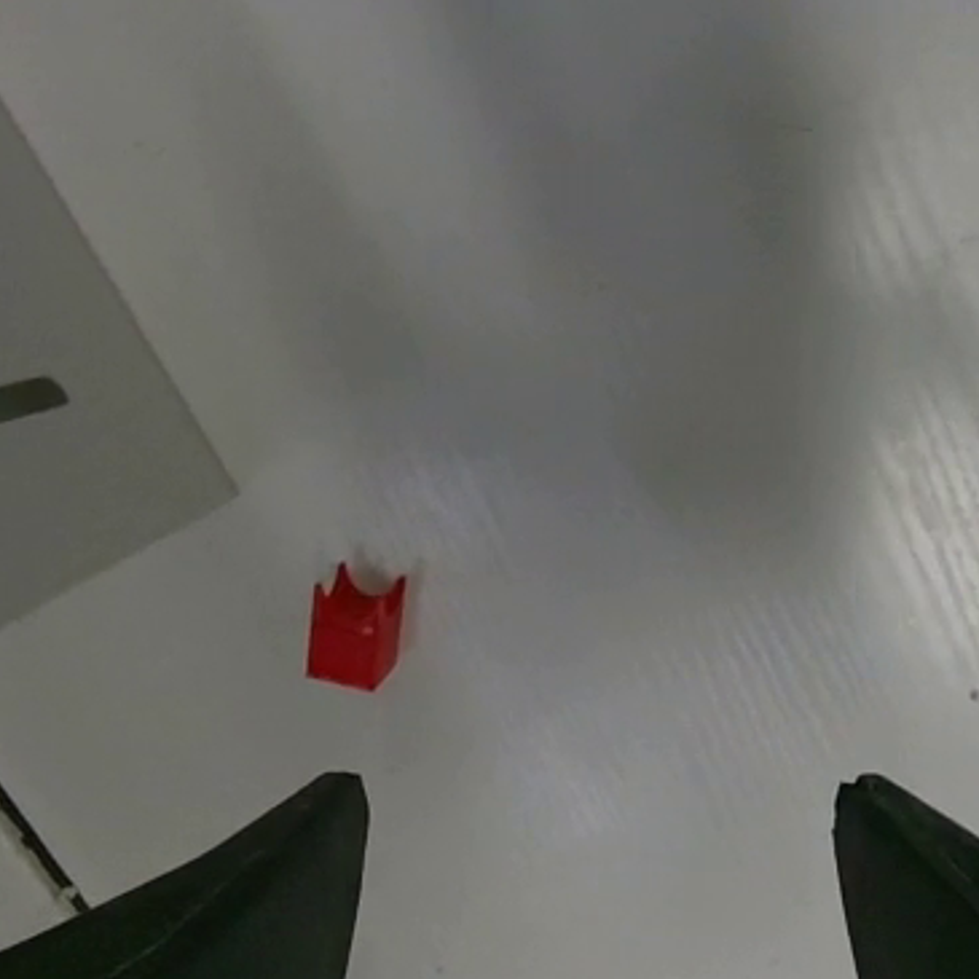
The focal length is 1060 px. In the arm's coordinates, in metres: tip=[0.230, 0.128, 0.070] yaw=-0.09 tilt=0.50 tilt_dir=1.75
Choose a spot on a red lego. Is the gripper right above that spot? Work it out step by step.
Red lego: pixel (358, 628)
Spot straight below the gripper: (661, 597)
Gap right in the picture ≈ -0.065 m
Gap up in the picture ≈ -0.005 m
Picture right, in the arm's axes = (cos(yaw), sin(yaw)) = (cos(-0.09), sin(-0.09)) = (0.996, -0.090)
Picture up, in the arm's axes = (-sin(yaw), cos(yaw)) = (0.090, 0.996)
Move = gap right × picture right + gap up × picture up = -0.065 × (0.996, -0.090) + (-0.005) × (0.090, 0.996) = (-0.065, 0.001) m
Target = tip + move = (0.230, 0.128) + (-0.065, 0.001) = (0.165, 0.129) m
Length of the move = √((-0.065)² + 0.001²) = 0.065 m
Lined up (within 0.02 m)? 0.065 ≥ 0.02, so no
